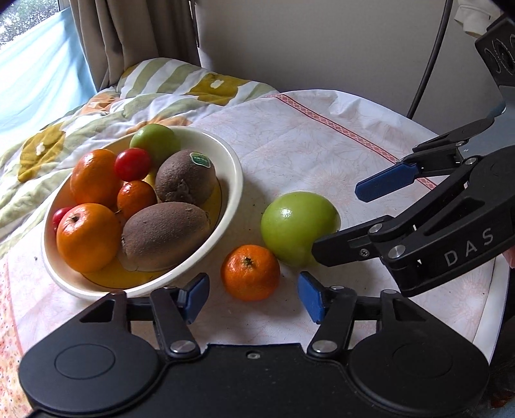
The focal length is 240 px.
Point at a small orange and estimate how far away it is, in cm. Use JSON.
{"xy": [251, 270], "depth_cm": 14.5}
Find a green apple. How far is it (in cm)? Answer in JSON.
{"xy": [297, 218], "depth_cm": 14.9}
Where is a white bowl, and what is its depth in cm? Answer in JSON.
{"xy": [224, 159], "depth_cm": 21.2}
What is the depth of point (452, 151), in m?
0.109
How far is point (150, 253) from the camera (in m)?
0.147
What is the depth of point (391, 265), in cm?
7.8
